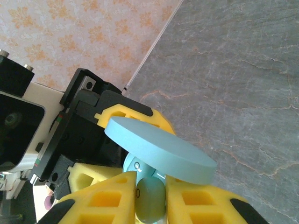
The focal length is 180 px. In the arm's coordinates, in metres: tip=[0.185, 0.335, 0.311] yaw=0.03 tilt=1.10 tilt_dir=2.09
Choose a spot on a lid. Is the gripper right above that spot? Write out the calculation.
Lid: pixel (159, 149)
Going straight down, the gripper lands at: (152, 179)
Gap right in the picture: about 0.022 m
Gap up in the picture: about 0.007 m
Picture right, in the arm's axes = (cos(yaw), sin(yaw)) = (cos(0.03), sin(0.03)) = (1.000, 0.030)
Picture up, in the arm's axes = (-sin(yaw), cos(yaw)) = (-0.030, 1.000)
Move = gap right * picture right + gap up * picture up = 0.022 * (1.000, 0.030) + 0.007 * (-0.030, 1.000) = (0.022, 0.008) m
Target = tip + move = (0.185, 0.335) + (0.022, 0.008) = (0.207, 0.343) m
Length of the move = sqrt(0.022^2 + 0.008^2) = 0.023 m
Lined up (within 0.02 m)? 0.023 >= 0.02, so no
